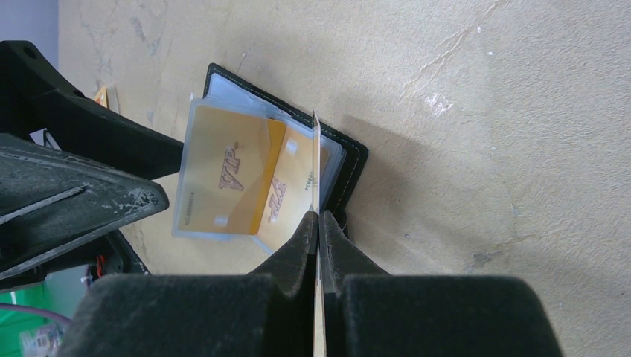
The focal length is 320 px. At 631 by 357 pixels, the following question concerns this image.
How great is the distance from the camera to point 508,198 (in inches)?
5.46

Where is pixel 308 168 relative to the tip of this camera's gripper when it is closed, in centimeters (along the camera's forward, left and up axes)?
(4.7, 0.6, 2.5)

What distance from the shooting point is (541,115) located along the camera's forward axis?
0.421ft

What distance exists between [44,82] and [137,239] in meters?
0.258

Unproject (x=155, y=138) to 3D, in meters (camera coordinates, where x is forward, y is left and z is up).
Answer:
(0.202, 0.104, 0.028)

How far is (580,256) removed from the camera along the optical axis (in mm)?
125

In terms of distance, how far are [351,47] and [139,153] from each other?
0.146 m

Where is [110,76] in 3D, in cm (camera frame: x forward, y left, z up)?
(39.5, 26.1, 13.3)

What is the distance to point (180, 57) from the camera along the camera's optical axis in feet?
0.951

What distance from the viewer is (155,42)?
1.035ft

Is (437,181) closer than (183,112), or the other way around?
(437,181)

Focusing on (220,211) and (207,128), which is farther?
(220,211)

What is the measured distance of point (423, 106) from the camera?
15.8 centimetres

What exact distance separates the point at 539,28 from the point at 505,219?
0.257ft

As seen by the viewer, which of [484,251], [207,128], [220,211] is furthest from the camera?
[220,211]

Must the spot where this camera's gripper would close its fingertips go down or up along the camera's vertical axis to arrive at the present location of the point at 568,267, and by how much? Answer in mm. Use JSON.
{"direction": "down", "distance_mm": 18}

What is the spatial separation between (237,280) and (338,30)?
0.588ft

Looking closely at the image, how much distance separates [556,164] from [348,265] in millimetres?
101

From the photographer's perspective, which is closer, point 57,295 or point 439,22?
point 439,22

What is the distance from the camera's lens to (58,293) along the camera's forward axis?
24.71 inches

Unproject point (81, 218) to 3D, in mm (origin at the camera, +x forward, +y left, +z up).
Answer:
(147, 111, -16)

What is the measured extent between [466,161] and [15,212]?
0.199 metres

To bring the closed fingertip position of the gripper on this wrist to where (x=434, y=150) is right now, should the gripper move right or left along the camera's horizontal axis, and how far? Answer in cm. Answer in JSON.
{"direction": "right", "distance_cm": 5.6}

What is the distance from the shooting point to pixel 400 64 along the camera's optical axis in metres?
0.163

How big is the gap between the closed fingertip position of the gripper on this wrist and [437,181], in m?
0.061

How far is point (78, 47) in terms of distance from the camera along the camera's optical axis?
45.7 cm

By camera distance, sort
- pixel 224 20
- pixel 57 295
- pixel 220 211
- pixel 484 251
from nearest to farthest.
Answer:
pixel 484 251, pixel 220 211, pixel 224 20, pixel 57 295
